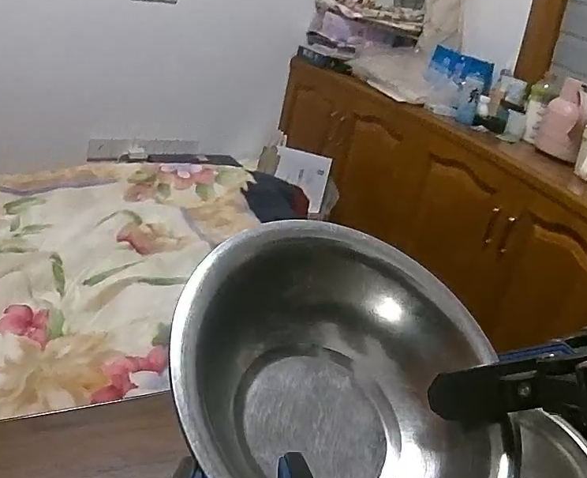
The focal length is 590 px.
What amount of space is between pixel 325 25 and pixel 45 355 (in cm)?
175.6

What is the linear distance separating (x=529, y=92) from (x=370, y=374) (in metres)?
1.806

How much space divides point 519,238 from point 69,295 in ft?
3.526

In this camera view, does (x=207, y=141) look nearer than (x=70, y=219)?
No

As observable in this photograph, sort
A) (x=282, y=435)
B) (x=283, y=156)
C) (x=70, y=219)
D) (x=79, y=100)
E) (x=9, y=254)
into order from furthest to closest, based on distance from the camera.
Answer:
1. (x=283, y=156)
2. (x=79, y=100)
3. (x=70, y=219)
4. (x=9, y=254)
5. (x=282, y=435)

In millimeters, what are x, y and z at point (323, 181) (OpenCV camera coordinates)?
(106, -207, 2103)

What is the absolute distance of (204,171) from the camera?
56.85 inches

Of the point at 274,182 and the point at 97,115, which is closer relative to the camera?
the point at 274,182

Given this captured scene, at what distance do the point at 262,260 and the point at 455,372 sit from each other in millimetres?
82

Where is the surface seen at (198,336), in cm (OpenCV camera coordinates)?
(-2.9, 2.9, 17.4)

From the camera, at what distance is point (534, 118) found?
1.691 m

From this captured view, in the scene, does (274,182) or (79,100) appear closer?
(274,182)

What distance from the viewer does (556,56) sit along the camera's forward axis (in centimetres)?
179.2

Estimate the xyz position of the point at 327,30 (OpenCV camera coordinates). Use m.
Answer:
(0.138, -0.795, 2.136)

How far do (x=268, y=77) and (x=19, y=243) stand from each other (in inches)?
58.20

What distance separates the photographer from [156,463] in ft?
0.975

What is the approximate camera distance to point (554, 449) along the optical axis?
1.106 ft

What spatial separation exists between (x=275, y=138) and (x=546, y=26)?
1124 mm

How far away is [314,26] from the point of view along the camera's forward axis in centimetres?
221.7

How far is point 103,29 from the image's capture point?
1878 mm

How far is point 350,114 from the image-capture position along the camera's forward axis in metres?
2.000

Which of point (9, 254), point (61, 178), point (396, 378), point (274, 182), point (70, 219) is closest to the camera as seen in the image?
point (396, 378)

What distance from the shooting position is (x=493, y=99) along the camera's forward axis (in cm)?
183.0
